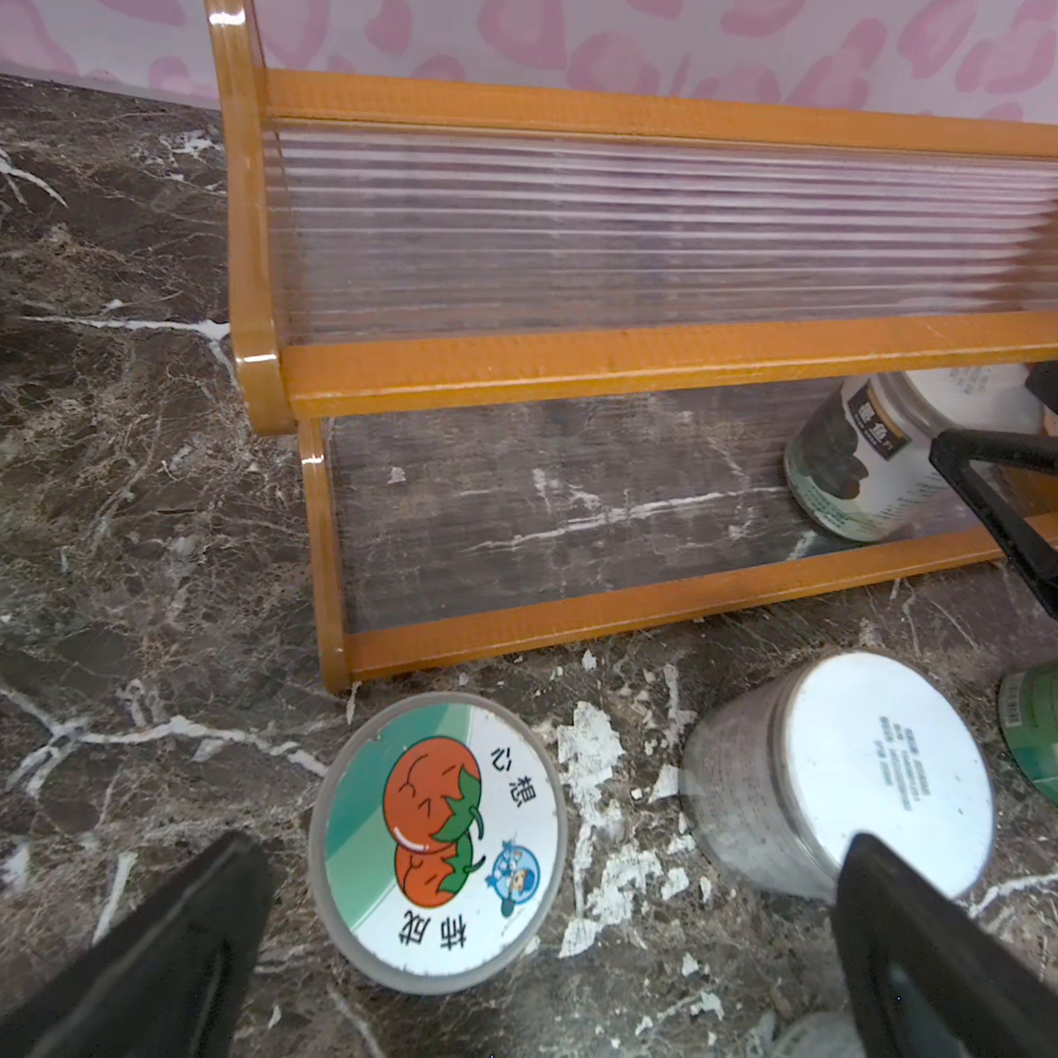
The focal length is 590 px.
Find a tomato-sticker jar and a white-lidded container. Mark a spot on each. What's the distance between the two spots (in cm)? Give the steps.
Tomato-sticker jar: at (439, 821), depth ~ 19.2 cm
White-lidded container: at (839, 755), depth ~ 21.5 cm
Difference in the image plane ~ 14.2 cm
Depth difference = 21.5 - 19.2 = 2.3 cm
Straight-line distance = sqrt(difference in the image plane**2 + depth difference**2) = sqrt(14.2**2 + 2.3**2) = 14.4 cm
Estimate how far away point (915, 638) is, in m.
0.360
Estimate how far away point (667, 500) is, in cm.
36.3
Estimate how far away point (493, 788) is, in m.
0.199
